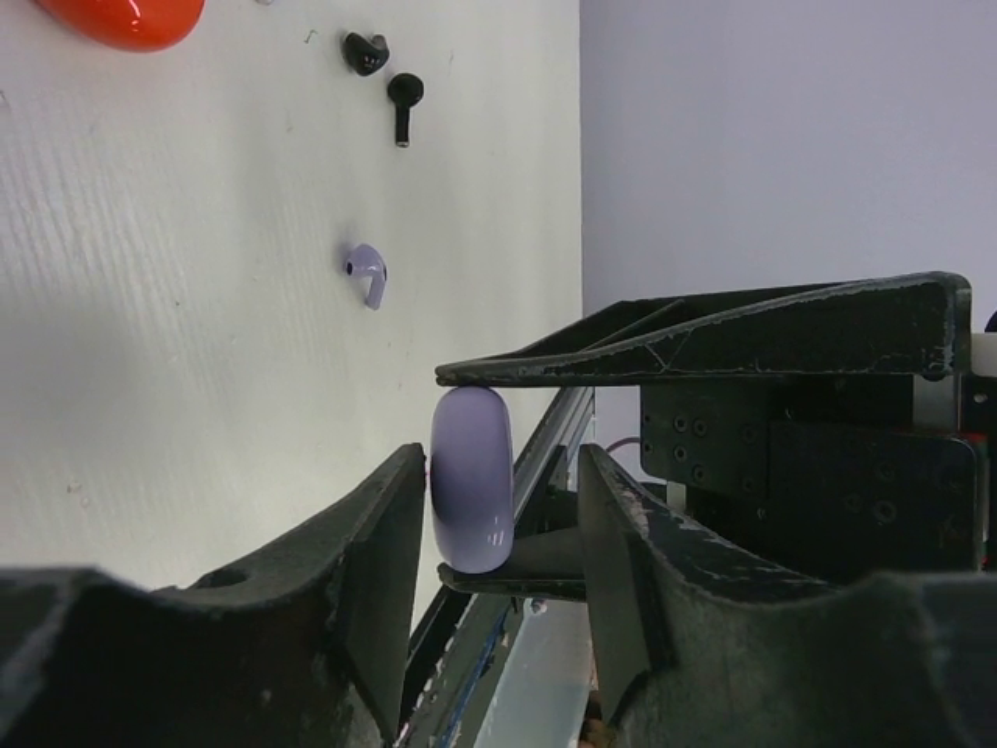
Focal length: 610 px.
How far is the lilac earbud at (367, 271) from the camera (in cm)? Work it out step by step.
True span ~ 2.5 cm
Edge pixels: (353, 247), (382, 294)
Apparent span = sqrt((382 - 353)**2 + (294 - 247)**2) = 55 px
Distance = focal length * true span / apparent span = 610 * 2.5 / 55 = 27.7 cm
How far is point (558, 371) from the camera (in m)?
0.156
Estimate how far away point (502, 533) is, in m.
0.149
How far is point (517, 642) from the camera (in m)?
0.551
